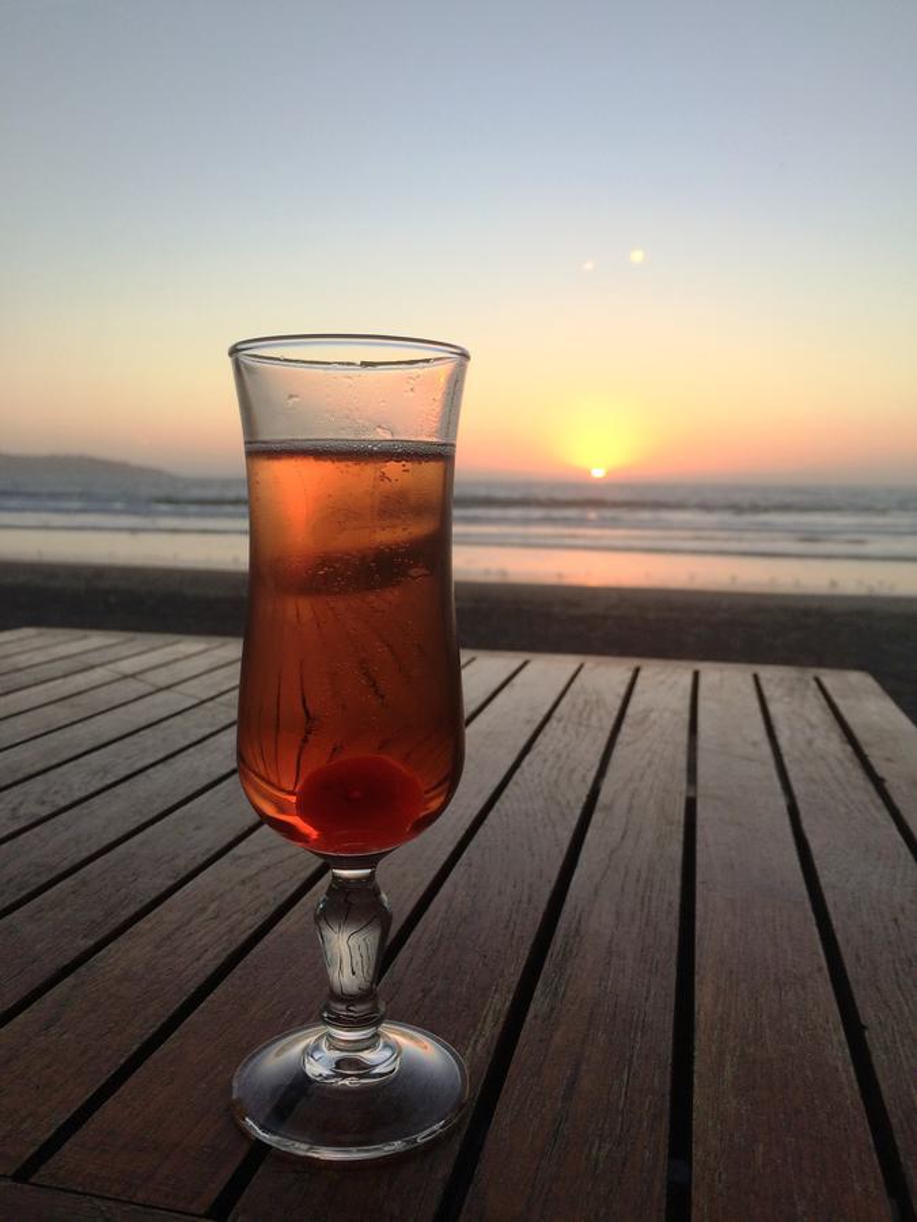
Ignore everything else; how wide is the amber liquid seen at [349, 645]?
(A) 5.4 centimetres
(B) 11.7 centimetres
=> A
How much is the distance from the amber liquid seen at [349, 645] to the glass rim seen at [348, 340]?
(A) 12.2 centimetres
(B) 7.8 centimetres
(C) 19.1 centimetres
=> B
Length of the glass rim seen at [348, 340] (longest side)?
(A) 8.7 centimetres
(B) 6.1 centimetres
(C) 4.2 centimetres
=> B
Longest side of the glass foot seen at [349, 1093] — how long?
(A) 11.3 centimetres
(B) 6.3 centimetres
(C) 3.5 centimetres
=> B
